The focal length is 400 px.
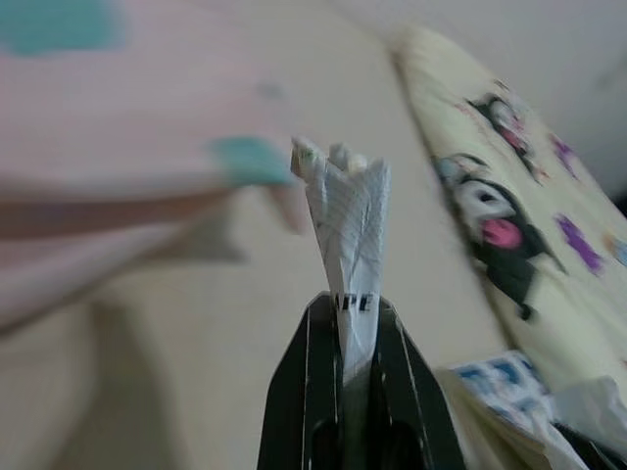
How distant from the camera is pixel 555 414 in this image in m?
0.341

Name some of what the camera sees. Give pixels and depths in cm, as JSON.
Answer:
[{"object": "white wrapper", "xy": [347, 220], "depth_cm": 8.7}]

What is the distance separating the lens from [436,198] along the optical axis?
0.529 m

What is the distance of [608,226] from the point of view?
863 mm

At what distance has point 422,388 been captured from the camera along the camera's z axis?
71 millimetres

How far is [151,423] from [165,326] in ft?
0.147

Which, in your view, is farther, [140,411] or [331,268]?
[140,411]

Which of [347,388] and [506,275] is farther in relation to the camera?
[506,275]

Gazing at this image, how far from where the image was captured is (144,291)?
0.658ft

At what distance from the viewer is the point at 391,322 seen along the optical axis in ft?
0.280

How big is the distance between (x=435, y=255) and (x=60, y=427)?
1.175 feet

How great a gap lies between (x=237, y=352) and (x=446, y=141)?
521 millimetres

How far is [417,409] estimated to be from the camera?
0.220 feet

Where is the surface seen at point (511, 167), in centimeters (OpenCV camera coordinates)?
(35.5, -12.6, 72.3)

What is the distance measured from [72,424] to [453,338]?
0.942ft

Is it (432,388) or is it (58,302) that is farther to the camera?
(58,302)

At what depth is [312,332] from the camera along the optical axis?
83 mm

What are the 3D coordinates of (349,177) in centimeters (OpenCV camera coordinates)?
(0.8, -1.4, 9.1)
